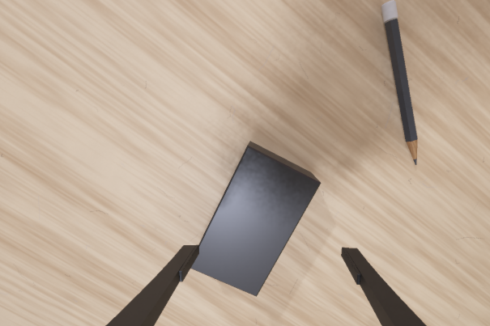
> How far across, left or right, is the block near (254, 219) from the jaws? Tell me briefly.
1 cm left, roughly.
> What planar nudge makes the fingers point straight at the pencil near (400, 75)? Answer in a sentence.
10 cm right and 10 cm up should do it.
> Left or right: which way must the jaws travel to line up with the point at (140, 194)? Tell me briefly.
The point at (140, 194)? left.
> What move in the plane perpendicular to the gripper's axis makes the tool tip face the point at (232, 207) head-on? Reply in plain English.
3 cm left and 1 cm up to line up with the point at (232, 207).
> How much do I need to move up or down, in my own frame, to center the gripper on the point at (140, 194)? Tell me briefly.
Looks like 1 cm up.
